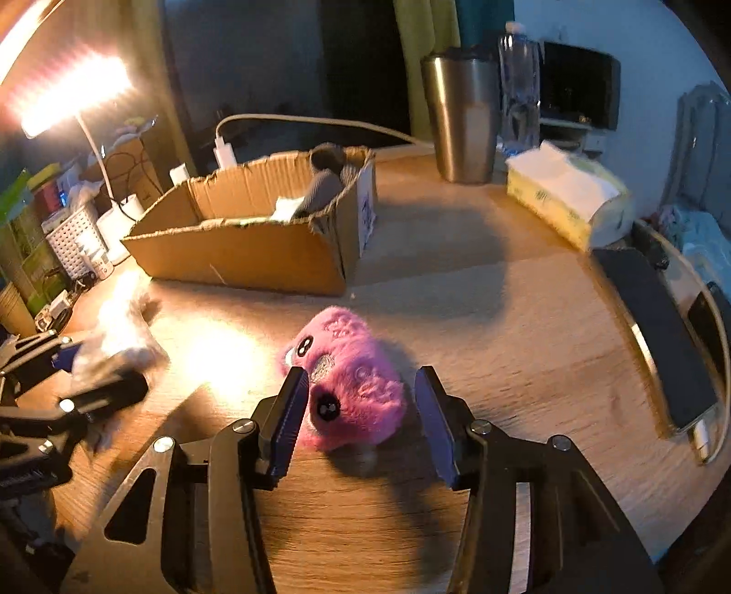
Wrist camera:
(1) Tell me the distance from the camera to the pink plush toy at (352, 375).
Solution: Maybe 117 millimeters.
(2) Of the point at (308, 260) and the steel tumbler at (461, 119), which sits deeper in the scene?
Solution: The steel tumbler at (461, 119) is farther.
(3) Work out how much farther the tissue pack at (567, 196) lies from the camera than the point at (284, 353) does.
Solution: 27 millimeters more distance.
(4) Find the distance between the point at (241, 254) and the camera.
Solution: Estimated at 182 millimeters.
